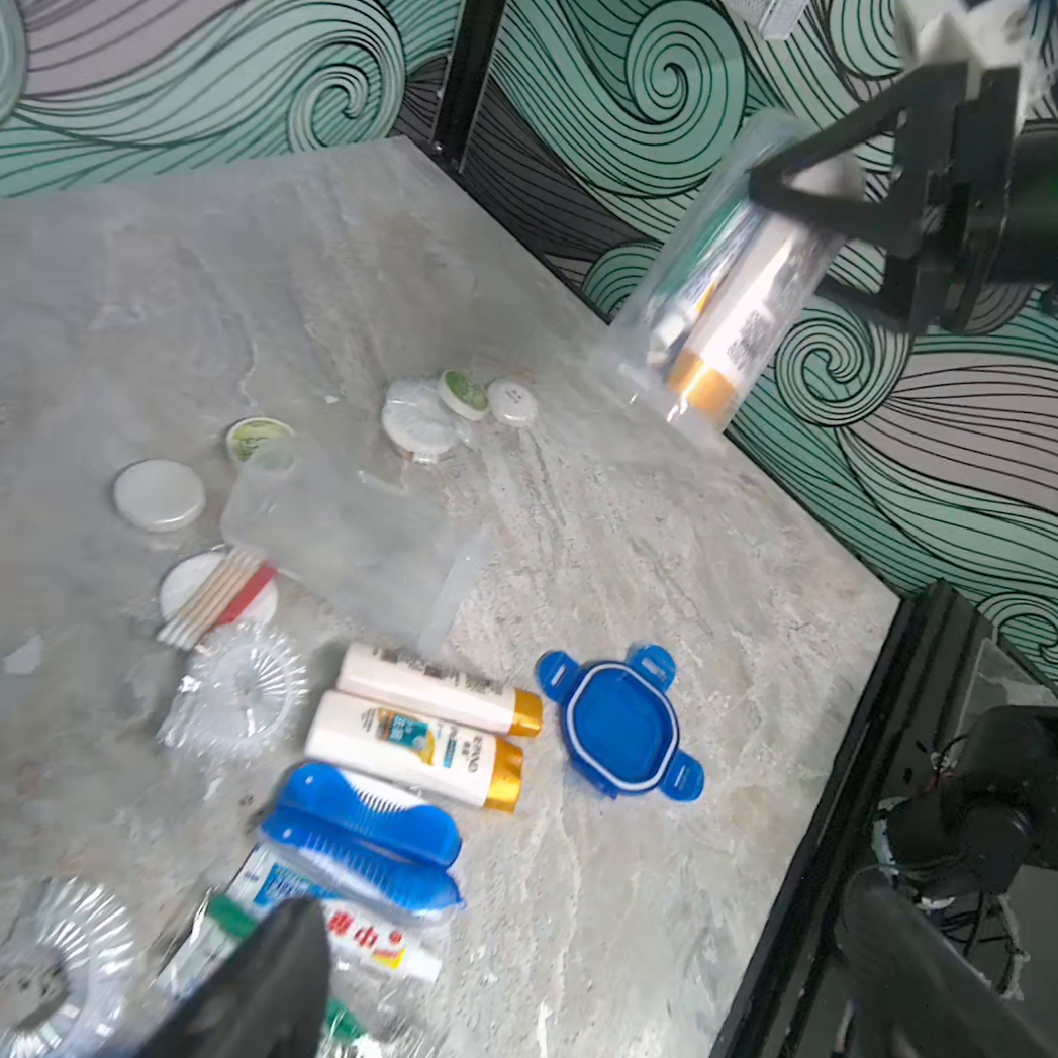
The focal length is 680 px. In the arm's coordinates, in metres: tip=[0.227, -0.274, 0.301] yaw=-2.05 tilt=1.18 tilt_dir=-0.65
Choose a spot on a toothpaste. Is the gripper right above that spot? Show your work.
Toothpaste: pixel (365, 947)
Where the gripper would land: (331, 1055)
Gap right in the picture ≈ 0.006 m
Gap up in the picture ≈ 0.039 m
Picture right, in the arm's axes = (cos(yaw), sin(yaw)) = (cos(-2.05), sin(-2.05)) = (-0.461, -0.887)
Picture up, in the arm's axes = (-sin(yaw), cos(yaw)) = (0.887, -0.461)
Move = gap right * picture right + gap up * picture up = 0.006 * (-0.461, -0.887) + 0.039 * (0.887, -0.461) = (0.032, -0.023) m
Target = tip + move = (0.227, -0.274) + (0.032, -0.023) = (0.259, -0.297) m
Length of the move = sqrt(0.032^2 + (-0.023)^2) = 0.039 m
Lined up (within 0.02 m)? 0.039 >= 0.02, so no
